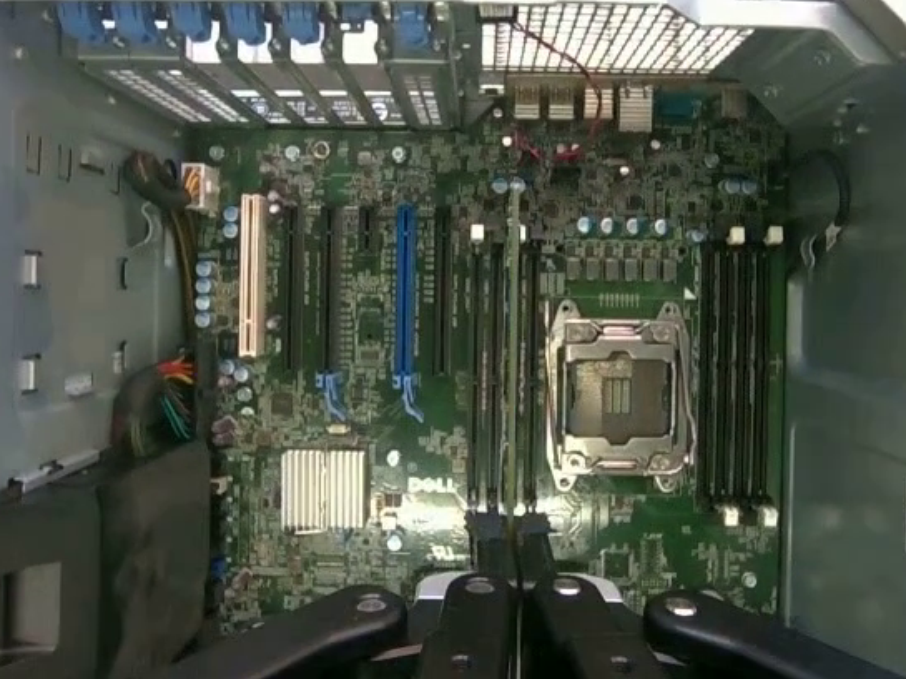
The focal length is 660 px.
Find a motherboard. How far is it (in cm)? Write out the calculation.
Location: (507, 315)
Edge pixels: (220, 367), (781, 348)
Apparent size = √((781 - 220)² + (367 - 348)²) = 561 px
Physical size ≈ 30.5 cm
Distance = focal length × physical size / apparent size = 660 × 30.5 / 561 = 35.9 cm
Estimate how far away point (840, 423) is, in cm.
30.6
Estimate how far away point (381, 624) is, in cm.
8.7
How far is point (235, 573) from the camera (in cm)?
35.8
